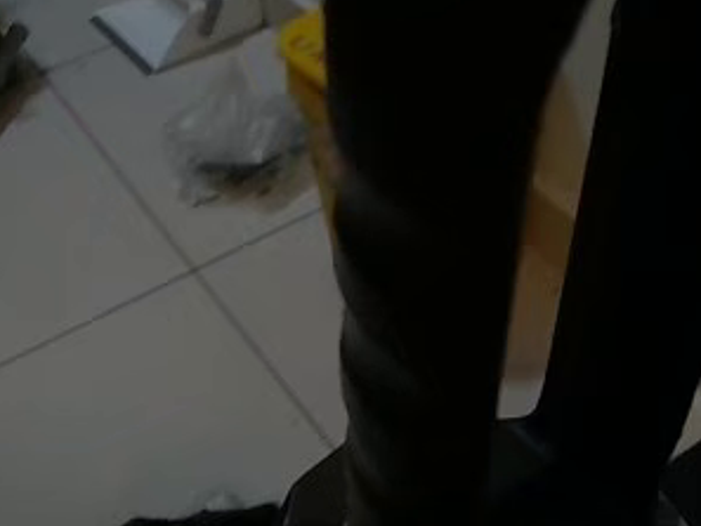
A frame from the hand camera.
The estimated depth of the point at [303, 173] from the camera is 46 inches.
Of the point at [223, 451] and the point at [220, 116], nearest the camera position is the point at [223, 451].
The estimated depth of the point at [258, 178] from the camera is 46 inches.
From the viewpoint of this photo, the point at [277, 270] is 42 inches away.
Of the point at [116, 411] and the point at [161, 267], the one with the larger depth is the point at [161, 267].
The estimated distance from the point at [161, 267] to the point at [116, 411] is 8 inches.
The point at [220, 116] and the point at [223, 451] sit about 17 inches from each other.
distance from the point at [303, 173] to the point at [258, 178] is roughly 2 inches
